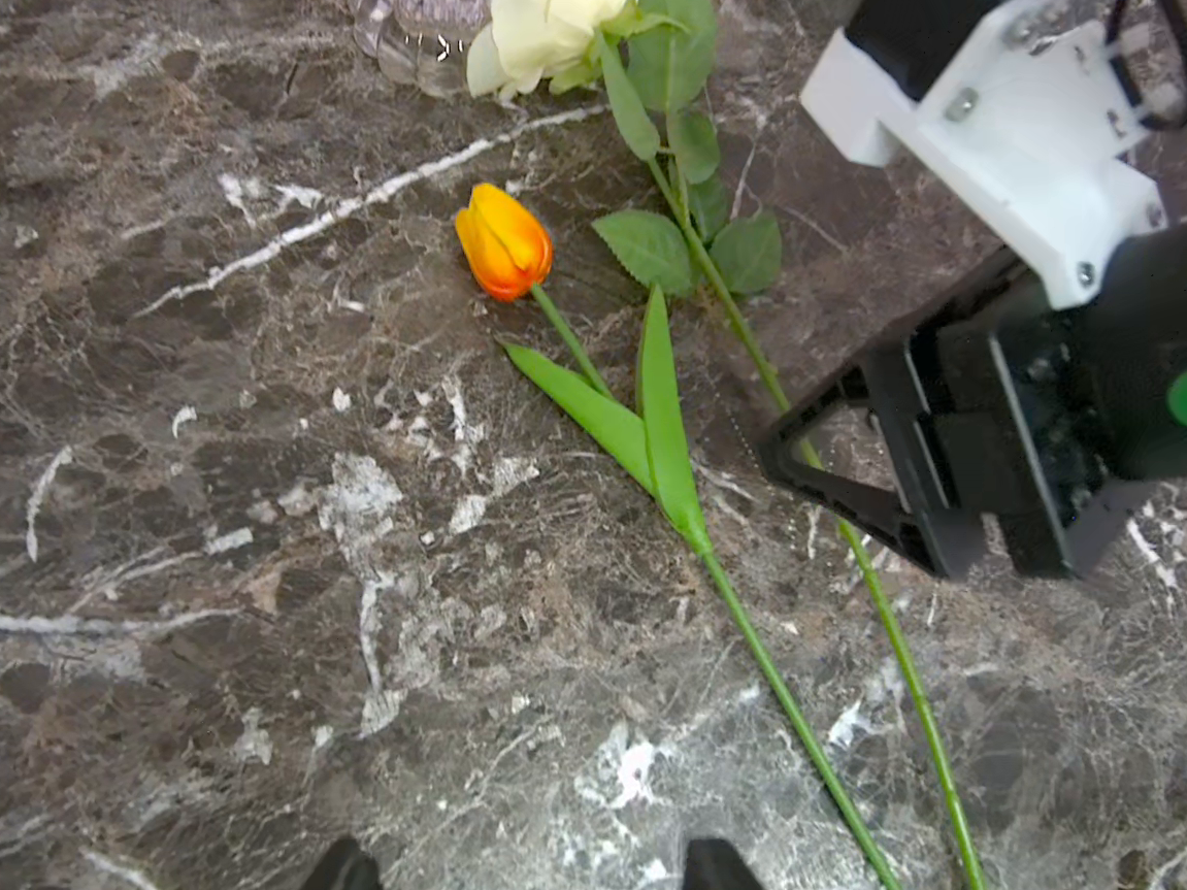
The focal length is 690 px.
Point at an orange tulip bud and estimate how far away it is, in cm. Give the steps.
Location: (508, 249)
Edges: (465, 209), (538, 283)
Apparent span = sqrt((538 - 465)^2 + (283 - 209)^2) = 104 px
True span ≈ 4.2 cm
Depth = focal length * true span / apparent span = 690 * 4.2 / 104 = 27.9 cm
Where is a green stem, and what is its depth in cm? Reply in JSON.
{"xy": [832, 782], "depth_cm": 27.5}
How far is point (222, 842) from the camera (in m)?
0.242
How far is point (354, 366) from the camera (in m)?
0.294
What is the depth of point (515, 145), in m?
0.335
